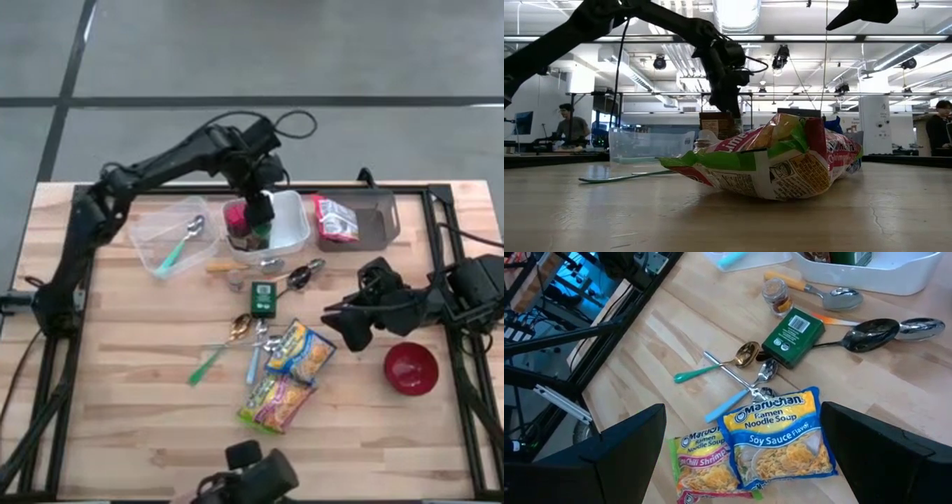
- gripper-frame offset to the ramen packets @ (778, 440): 5.5 centimeters right / 12.2 centimeters down / 14.7 centimeters forward
